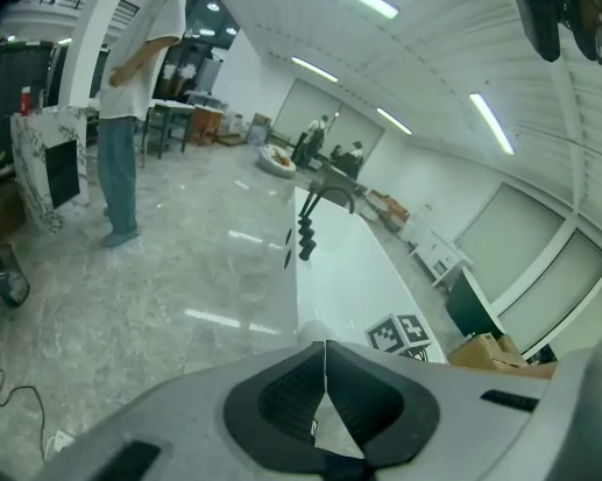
<question>Report the depth value at the spot at column 415, row 156.</question>
<answer>4.77 m</answer>
<question>Estimate the distance between the camera and the spot at column 346, row 164.</question>
<answer>3.60 m</answer>
<question>The spot at column 333, row 100 is further than the spot at column 354, row 182 by how much?</question>
<answer>2.60 m</answer>
<question>From the camera's point of view, how much farther is the spot at column 390, row 182 than the spot at column 351, row 228?</question>
<answer>3.93 m</answer>
<question>How far off is the spot at column 415, row 156 from the spot at column 346, row 164?</question>
<answer>3.12 m</answer>
